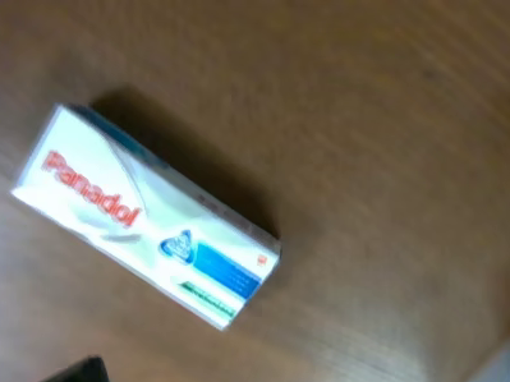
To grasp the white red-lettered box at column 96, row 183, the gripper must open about 52 millimetres.
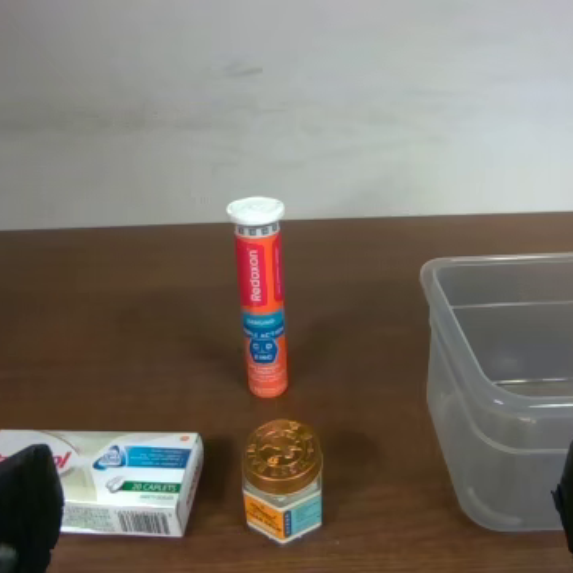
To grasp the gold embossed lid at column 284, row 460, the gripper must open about 38 millimetres.
